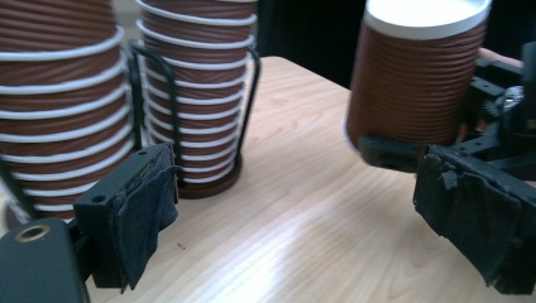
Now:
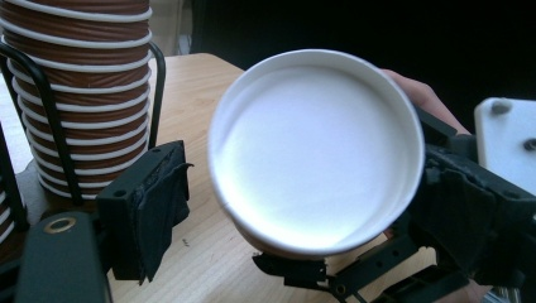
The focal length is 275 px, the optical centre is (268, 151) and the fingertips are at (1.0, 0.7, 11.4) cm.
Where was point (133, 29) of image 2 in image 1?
[241, 32]
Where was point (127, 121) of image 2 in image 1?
[226, 114]
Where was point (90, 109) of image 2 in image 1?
[201, 102]
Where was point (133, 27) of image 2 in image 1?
[241, 30]
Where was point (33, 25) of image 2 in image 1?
[168, 31]
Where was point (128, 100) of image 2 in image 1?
[229, 95]
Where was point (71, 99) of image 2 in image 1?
[188, 93]
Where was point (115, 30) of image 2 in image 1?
[228, 33]
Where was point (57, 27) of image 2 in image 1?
[186, 31]
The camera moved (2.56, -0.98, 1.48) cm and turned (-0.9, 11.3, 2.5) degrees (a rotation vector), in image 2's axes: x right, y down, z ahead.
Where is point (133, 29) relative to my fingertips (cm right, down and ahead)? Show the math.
Match in image 1: (241, 32)
Lens distortion: small
With the camera's turn undone = (241, 32) rotated by (0.9, -11.3, -2.5) degrees = (178, 24)
Parallax in x = 178 - 133 = 45 px
Pixels from centre = 178 - 268 = -90 px
Depth = (focal length * move right - pixels from centre * move ahead) / parallax = (275 * 2.56 - (-90) * 1.48) / 45 = (704 - (-133.2)) / 45 = 837.2 / 45 = 18.6 cm
Right of the camera = (x - centre x) * depth / focal length = (133 - 268) * 18.6 / 275 = -9.1 cm
Down from the camera = (y - centre y) * depth / focal length = (29 - 151) * 18.6 / 275 = -8.3 cm
From the fingertips = (right, down, depth) - fingertips = (-9.1, -8.3, 18.6) - (1.0, 0.7, 11.4) = (-10.1, -9.0, 7.2) cm
Between the fingers? no
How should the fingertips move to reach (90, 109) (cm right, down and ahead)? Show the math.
Match in image 1: (201, 102)
Lens distortion: small
With the camera's turn undone = (201, 102) rotated by (0.9, -11.3, -2.5) degrees = (137, 98)
Parallax in x = 137 - 90 = 47 px
Pixels from centre = 137 - 268 = -131 px
Depth = (focal length * move right - pixels from centre * move ahead) / parallax = (275 * 2.56 - (-131) * 1.48) / 47 = (704 - (-193.88)) / 47 = 897.88 / 47 = 19.1 cm
Right of the camera ≈ -12.5 cm
Down from the camera ≈ -3.0 cm
From the fingertips = (right, down, depth) - fingertips = (-12.5, -3.0, 19.1) - (1.0, 0.7, 11.4) = (-13.5, -3.7, 7.7) cm
Between the fingers? no
